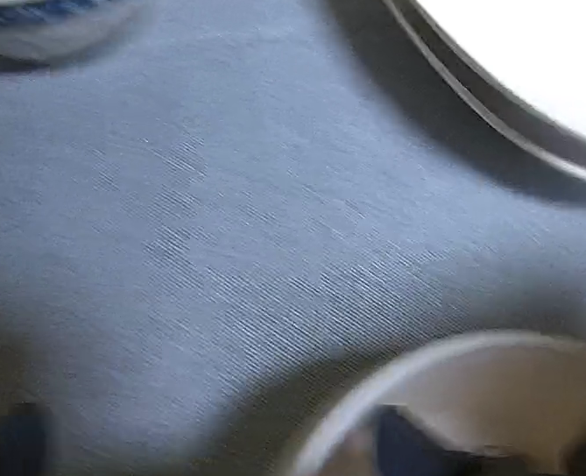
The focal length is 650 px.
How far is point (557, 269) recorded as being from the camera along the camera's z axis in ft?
0.73

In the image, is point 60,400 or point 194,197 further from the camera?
point 194,197

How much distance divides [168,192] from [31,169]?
5.2cm

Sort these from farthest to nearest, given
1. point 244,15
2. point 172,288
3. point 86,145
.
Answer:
point 244,15
point 86,145
point 172,288

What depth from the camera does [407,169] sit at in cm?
23.7

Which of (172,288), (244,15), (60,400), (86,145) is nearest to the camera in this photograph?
(60,400)

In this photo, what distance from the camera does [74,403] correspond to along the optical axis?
179 millimetres

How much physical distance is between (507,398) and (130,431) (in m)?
0.10

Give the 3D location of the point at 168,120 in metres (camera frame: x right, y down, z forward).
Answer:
(-0.046, -0.044, 0.238)

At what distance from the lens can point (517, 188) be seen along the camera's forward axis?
238mm

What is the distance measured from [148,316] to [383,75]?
13.9cm

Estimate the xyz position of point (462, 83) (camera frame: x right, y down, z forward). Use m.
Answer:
(0.060, -0.053, 0.216)

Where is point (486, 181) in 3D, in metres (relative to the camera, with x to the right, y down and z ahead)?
(0.073, -0.021, 0.238)

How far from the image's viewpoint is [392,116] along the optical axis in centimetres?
25.0

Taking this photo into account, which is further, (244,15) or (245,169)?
(244,15)

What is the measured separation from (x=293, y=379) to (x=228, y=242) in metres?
0.05

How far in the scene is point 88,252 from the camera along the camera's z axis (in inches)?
8.12

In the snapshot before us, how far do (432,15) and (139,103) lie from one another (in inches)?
4.49

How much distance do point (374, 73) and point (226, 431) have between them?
0.16 meters

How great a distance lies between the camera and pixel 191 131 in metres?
0.24

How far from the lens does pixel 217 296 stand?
0.20 m

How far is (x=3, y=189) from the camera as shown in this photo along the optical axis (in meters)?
0.22
